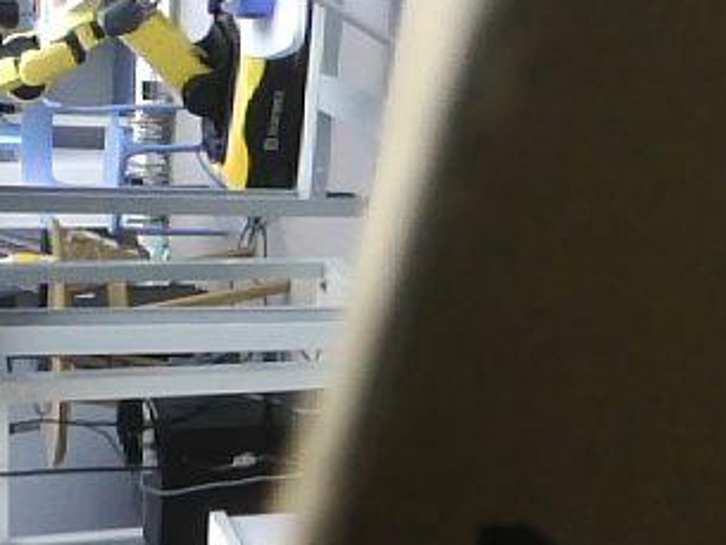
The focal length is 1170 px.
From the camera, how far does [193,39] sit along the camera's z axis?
134.30 inches

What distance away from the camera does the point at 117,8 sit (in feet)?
10.852

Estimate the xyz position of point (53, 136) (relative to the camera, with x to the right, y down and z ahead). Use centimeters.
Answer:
(-118.9, -52.5, 445.8)

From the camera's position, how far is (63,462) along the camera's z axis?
261.1 cm

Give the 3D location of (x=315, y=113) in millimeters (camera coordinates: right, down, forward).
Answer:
(-114, -378, 2806)

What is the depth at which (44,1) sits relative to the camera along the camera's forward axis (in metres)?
3.464

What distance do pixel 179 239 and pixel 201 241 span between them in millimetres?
71

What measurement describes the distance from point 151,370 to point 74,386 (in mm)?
144

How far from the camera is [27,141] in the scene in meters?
4.325

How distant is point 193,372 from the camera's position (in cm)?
215.1

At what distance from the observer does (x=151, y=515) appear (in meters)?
2.470

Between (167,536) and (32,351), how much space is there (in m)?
0.628

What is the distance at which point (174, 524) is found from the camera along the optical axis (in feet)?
7.979

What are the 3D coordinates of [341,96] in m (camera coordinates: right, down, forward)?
(-0.051, -0.405, 2.728)

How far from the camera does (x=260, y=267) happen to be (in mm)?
2964
